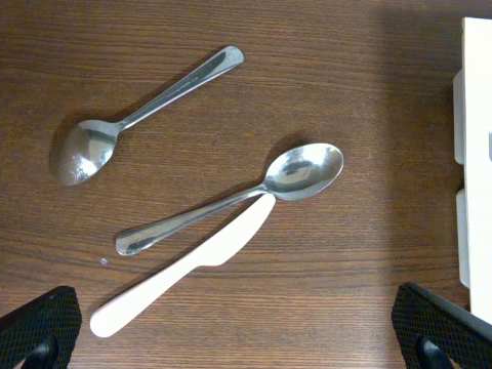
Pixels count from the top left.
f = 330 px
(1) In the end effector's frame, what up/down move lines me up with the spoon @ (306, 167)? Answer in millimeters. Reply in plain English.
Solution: The up/down move of the end effector in its own frame that lines it up with the spoon @ (306, 167) is 37 millimeters down.
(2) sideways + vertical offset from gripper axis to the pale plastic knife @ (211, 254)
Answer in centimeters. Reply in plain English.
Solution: Aligning the claw with the pale plastic knife @ (211, 254) in gripper coordinates takes 2.2 centimeters left and 9.7 centimeters down.
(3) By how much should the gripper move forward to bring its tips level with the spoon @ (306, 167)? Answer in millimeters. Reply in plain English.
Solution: Projected onto the approach axis, the distance from the fingertips to the spoon @ (306, 167) comes to 186 millimeters.
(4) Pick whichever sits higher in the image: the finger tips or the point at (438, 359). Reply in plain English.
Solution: The finger tips are higher in the image.
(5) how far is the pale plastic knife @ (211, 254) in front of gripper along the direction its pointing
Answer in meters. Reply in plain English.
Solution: Counting only the direction the gripper points, the pale plastic knife @ (211, 254) is ahead of the jaw tips by 0.147 meters.
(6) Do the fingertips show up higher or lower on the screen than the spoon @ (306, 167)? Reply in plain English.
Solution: In the image, the fingertips appear lower than the spoon @ (306, 167).
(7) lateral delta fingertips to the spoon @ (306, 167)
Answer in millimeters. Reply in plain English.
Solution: Measured sideways from the fingers, the position of the spoon @ (306, 167) is 57 millimeters right.
